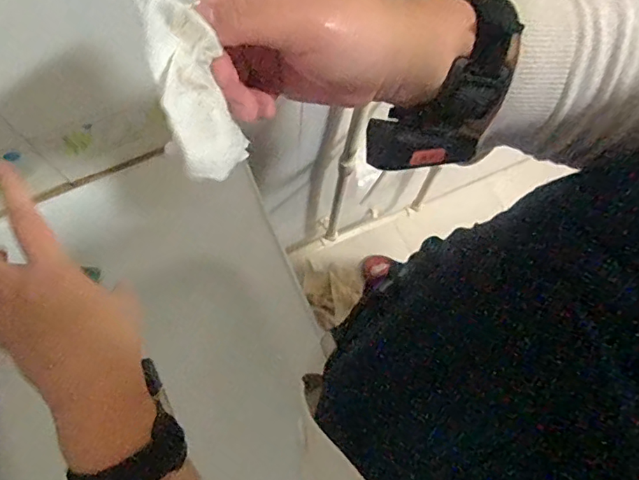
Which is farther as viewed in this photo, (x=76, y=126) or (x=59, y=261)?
(x=76, y=126)

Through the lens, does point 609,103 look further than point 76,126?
No

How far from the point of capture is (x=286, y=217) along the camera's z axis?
125.1cm

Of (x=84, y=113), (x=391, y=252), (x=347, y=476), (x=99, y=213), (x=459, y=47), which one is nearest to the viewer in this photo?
(x=347, y=476)

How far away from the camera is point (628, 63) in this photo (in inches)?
11.46

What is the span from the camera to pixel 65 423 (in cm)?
26.3

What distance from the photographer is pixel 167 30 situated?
211mm

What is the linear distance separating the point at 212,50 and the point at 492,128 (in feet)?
0.577

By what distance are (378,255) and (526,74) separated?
1.188m

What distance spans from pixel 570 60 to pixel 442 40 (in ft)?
0.236

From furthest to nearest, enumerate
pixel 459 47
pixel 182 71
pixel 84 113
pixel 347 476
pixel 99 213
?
pixel 99 213 > pixel 84 113 > pixel 459 47 > pixel 347 476 > pixel 182 71

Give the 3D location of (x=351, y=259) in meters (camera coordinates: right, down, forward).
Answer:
(0.085, 0.056, 1.453)

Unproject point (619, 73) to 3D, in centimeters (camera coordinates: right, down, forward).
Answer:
(15.7, -8.9, 29.2)

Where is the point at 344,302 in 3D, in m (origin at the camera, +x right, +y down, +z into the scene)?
(0.063, 0.173, 1.387)

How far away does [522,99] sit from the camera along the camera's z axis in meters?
0.302

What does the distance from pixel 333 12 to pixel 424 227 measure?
1.283 meters

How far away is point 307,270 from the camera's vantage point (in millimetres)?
1417

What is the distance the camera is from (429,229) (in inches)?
58.74

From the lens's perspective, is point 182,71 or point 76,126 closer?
point 182,71

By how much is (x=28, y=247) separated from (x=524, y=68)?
31.0 centimetres

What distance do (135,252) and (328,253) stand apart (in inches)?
36.03

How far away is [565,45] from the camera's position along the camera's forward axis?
11.22 inches

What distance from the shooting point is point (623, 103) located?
0.295 meters
